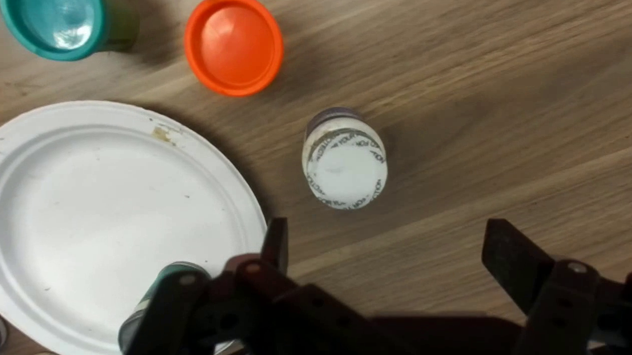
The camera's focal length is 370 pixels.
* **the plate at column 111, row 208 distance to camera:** 27.2 centimeters.
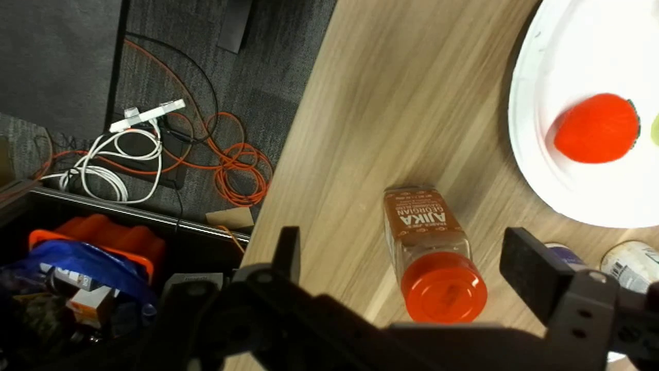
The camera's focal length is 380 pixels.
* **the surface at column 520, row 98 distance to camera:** 24.1 centimeters.
